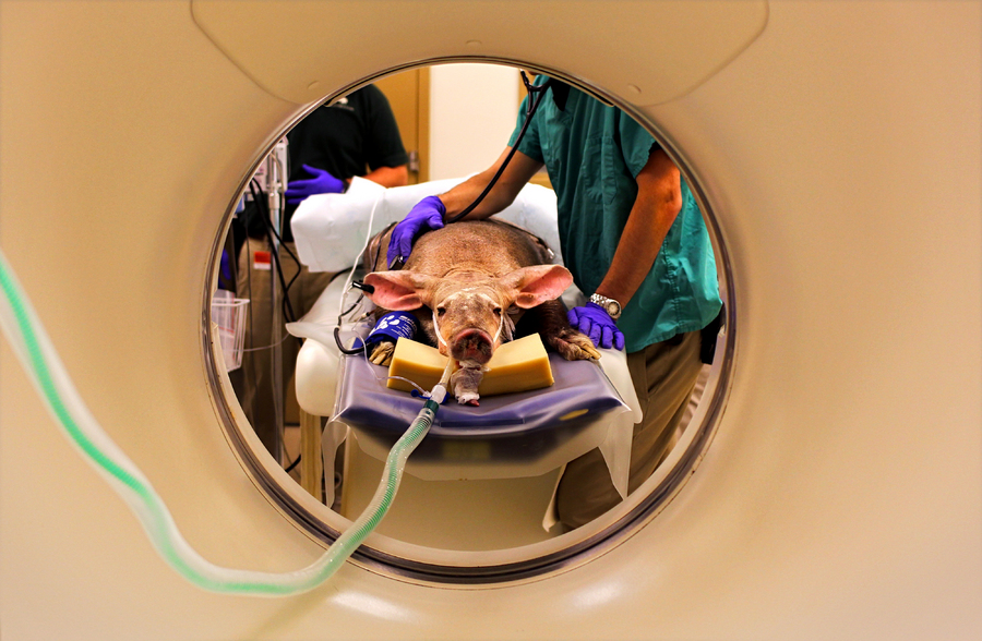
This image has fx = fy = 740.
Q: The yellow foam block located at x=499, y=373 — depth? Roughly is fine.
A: 130 cm or so.
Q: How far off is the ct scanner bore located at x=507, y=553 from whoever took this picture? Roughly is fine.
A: Looks like 103 cm.
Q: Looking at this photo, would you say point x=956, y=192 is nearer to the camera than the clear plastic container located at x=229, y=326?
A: Yes.
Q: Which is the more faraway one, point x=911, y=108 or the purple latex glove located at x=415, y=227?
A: Farther: the purple latex glove located at x=415, y=227
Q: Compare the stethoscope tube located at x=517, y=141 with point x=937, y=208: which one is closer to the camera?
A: It's point x=937, y=208.
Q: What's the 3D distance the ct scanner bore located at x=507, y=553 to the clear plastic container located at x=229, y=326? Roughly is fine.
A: I'd say 96 cm.
